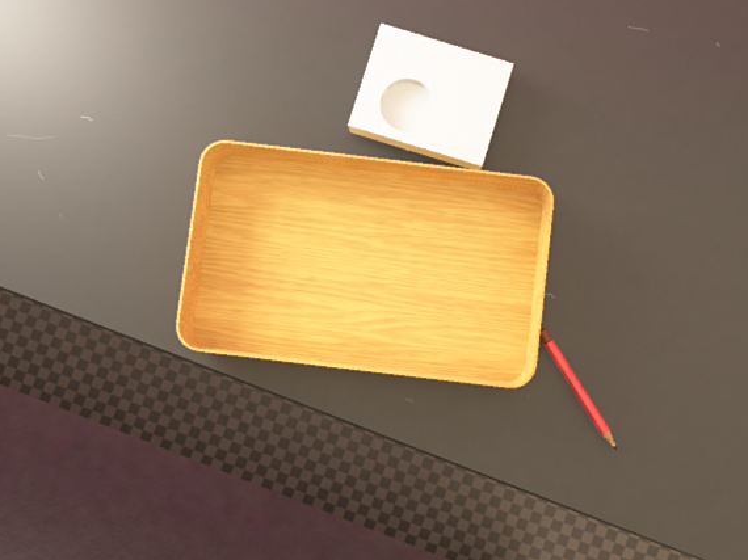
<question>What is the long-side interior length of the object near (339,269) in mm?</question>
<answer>253</answer>
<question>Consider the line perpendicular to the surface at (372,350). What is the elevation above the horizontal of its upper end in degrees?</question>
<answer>90</answer>
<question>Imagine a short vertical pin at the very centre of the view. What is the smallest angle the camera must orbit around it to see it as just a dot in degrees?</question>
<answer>6</answer>
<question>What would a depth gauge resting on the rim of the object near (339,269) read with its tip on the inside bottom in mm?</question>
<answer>34</answer>
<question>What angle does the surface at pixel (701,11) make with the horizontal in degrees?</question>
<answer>0</answer>
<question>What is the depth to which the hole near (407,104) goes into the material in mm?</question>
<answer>10</answer>
